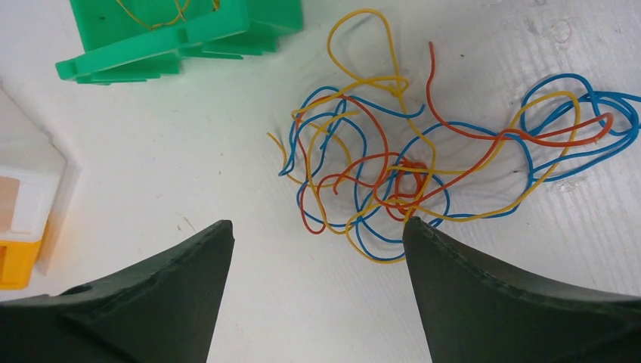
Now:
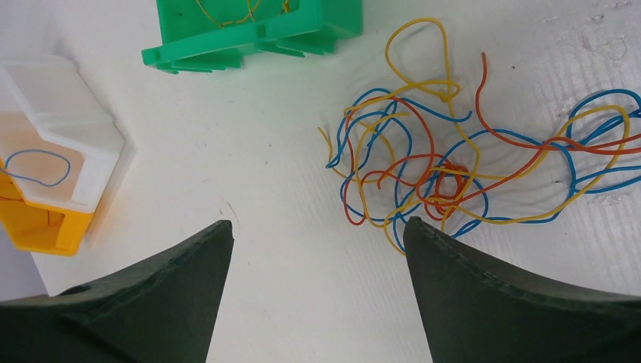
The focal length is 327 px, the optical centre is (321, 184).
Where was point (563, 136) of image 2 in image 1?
[516, 126]
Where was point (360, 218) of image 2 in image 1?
[321, 226]
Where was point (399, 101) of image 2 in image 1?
[348, 100]
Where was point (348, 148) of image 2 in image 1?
[301, 152]
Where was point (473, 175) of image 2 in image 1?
[432, 171]
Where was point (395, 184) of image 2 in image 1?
[354, 186]
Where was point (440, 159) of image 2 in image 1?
[397, 157]
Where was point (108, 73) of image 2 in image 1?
[36, 88]
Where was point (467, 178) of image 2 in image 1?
[426, 174]
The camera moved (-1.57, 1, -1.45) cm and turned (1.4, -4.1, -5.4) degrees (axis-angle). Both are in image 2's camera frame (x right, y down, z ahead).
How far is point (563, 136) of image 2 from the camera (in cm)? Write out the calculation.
In image 1: (516, 126)
Lens distortion: small
Without the rotation = (516, 126) rotated by (-1.4, 4.1, 5.4) degrees = (553, 152)
Disparity in y = 152 - 136 = 16 px
Pixels from centre = 152 - 184 = -32 px
Depth = (focal length * move down - pixels from centre * move ahead) / disparity = (327 * 1 - (-32) * (-1.45)) / 16 = (327 - 46.4) / 16 = 280.6 / 16 = 17.5 cm
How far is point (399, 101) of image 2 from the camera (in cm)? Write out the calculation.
In image 1: (348, 100)
Lens distortion: small
Without the rotation = (348, 100) rotated by (-1.4, 4.1, 5.4) degrees = (379, 112)
Disparity in x = 379 - 399 = -20 px
Pixels from centre = 379 - 321 = 58 px
Depth = (focal length * move right - pixels from centre * move ahead) / disparity = (327 * (-1.57) - 58 * (-1.45)) / (-20) = (-513.39 - (-84.1)) / (-20) = -429.29 / (-20) = 21.5 cm
